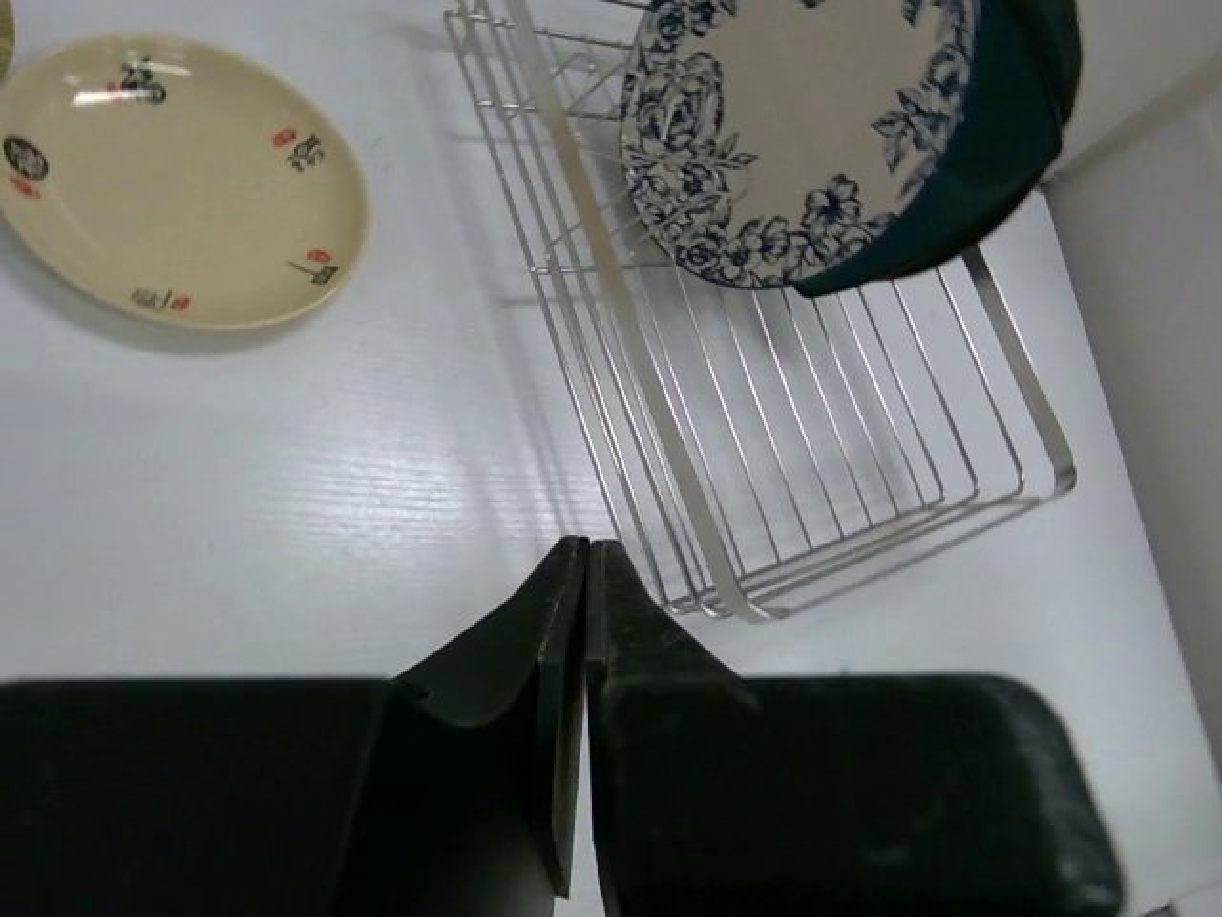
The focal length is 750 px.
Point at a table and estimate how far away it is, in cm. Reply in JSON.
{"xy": [287, 478], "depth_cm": 32.9}
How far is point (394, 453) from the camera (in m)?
0.36
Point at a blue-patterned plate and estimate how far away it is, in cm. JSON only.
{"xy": [802, 115], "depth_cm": 40.7}
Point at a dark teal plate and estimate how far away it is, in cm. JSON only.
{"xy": [1003, 134], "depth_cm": 41.8}
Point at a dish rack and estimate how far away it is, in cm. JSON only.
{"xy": [841, 459], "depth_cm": 52.7}
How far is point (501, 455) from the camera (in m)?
0.39
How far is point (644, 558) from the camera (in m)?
0.41
